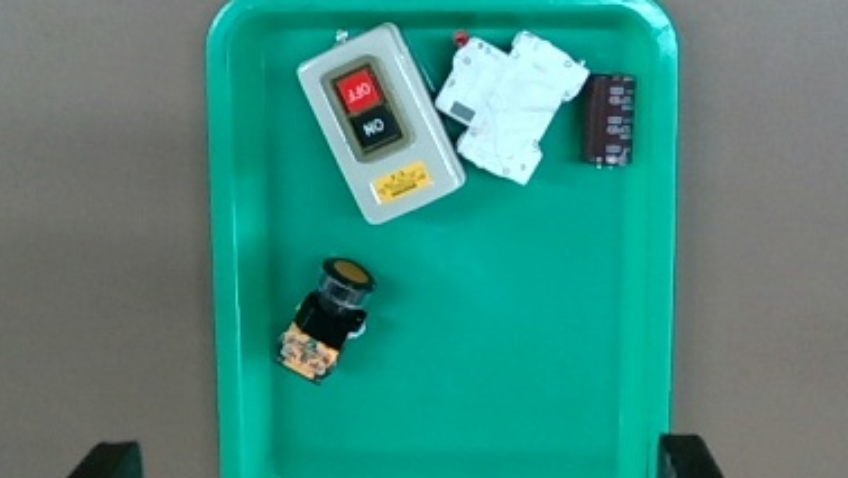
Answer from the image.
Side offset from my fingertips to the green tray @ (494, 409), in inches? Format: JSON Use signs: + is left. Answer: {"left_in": -1.2}
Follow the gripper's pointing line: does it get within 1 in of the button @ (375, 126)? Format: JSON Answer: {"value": false}
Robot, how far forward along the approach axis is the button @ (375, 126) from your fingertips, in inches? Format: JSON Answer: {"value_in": 11.9}
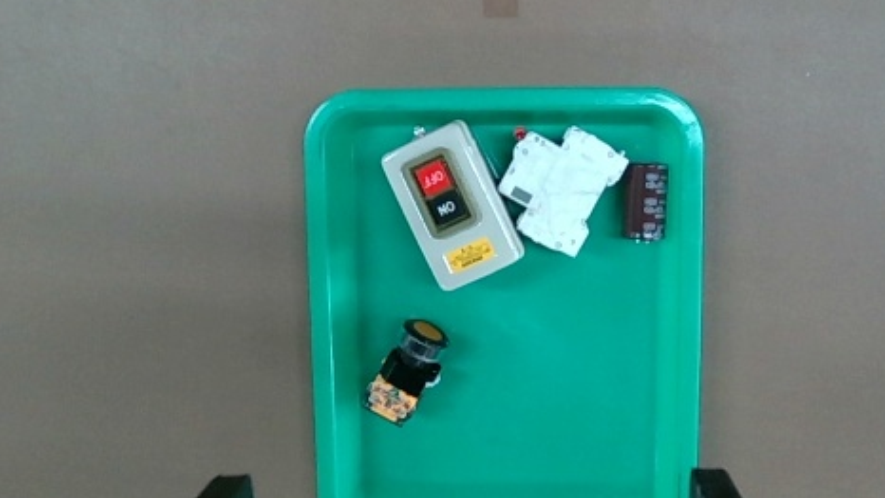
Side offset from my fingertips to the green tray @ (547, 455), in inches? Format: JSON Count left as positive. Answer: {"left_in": -1.1}
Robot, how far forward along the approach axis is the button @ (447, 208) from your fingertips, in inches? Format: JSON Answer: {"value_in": 11.9}
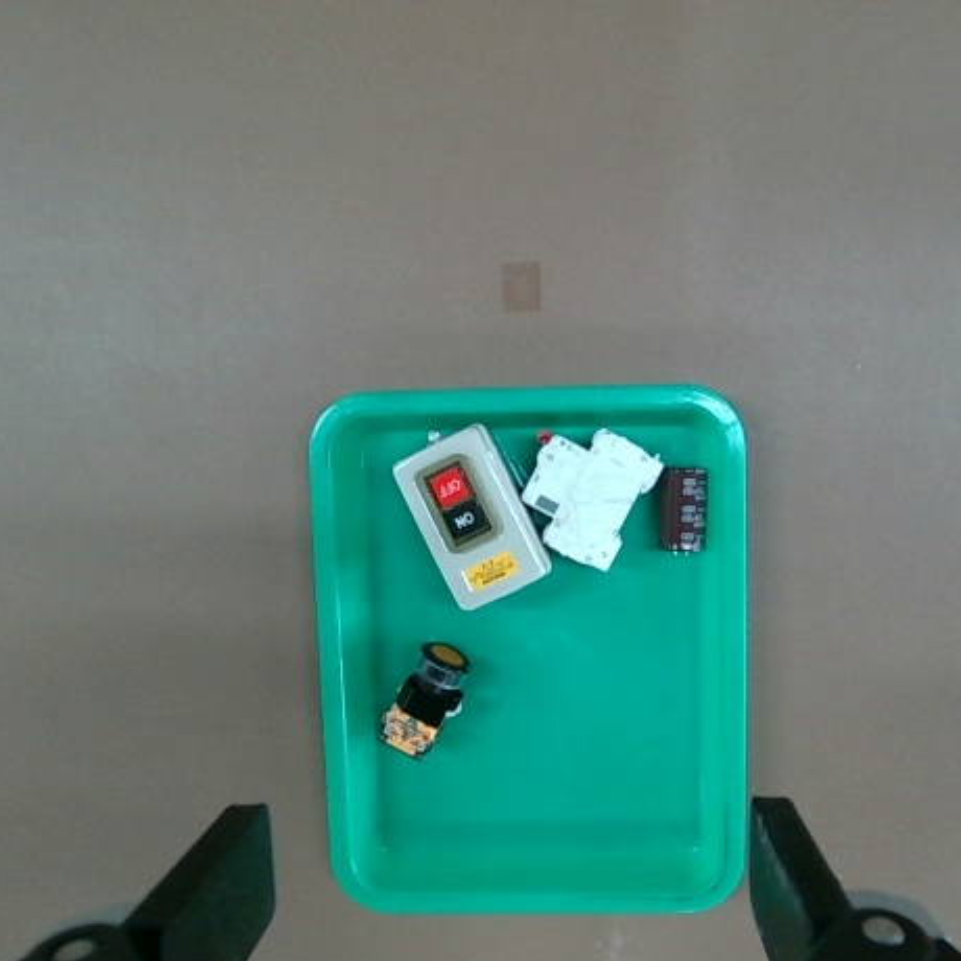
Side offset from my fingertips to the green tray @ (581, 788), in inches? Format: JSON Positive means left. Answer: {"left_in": -0.8}
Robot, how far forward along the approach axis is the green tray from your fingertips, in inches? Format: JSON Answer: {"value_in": 14.0}
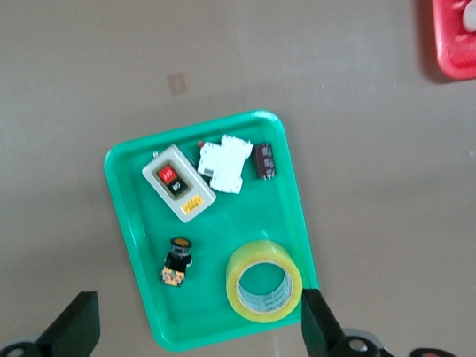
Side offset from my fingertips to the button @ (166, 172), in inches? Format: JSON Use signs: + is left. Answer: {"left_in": 2.7}
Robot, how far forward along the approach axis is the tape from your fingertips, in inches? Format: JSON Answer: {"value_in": 13.1}
